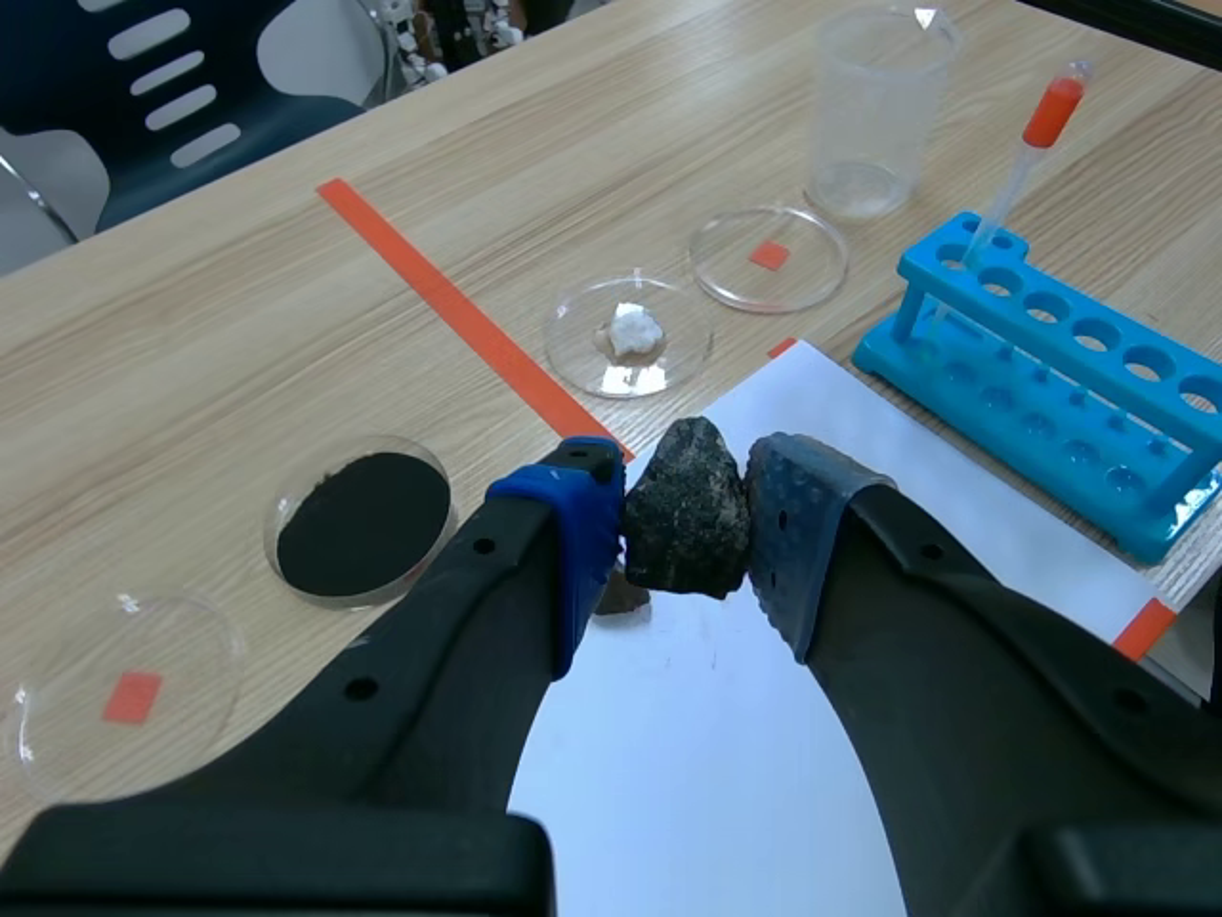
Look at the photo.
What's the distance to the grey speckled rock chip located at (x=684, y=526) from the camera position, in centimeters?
approx. 13.2 cm
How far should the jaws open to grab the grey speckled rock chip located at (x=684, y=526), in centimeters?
approx. 2.2 cm
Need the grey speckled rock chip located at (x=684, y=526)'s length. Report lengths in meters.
approx. 0.032 m
